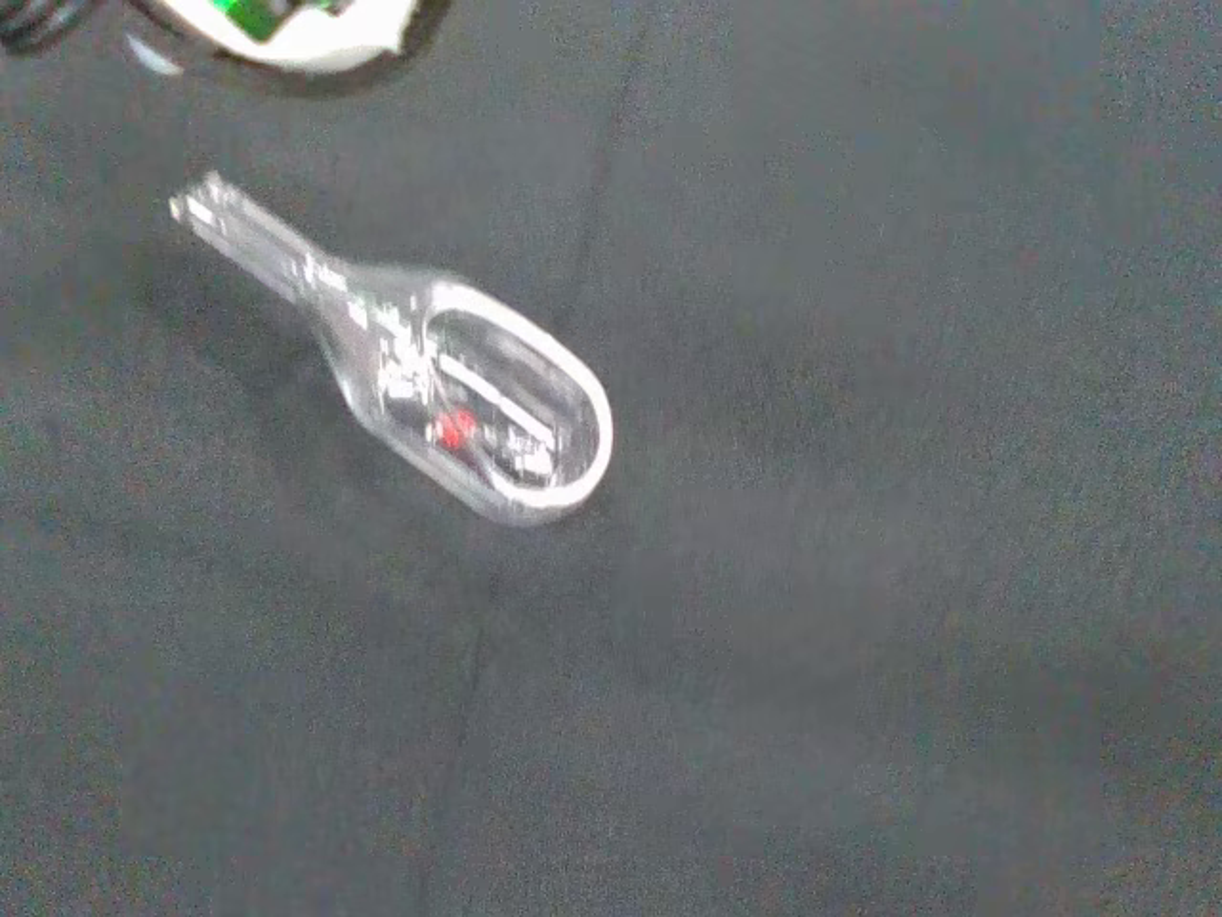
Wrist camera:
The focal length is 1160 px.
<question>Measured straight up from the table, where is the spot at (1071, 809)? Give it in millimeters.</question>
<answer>~0mm.</answer>
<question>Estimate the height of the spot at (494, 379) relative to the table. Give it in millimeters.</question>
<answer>~15mm.</answer>
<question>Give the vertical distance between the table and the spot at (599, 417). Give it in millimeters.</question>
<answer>~17mm.</answer>
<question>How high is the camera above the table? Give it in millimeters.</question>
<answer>~214mm.</answer>
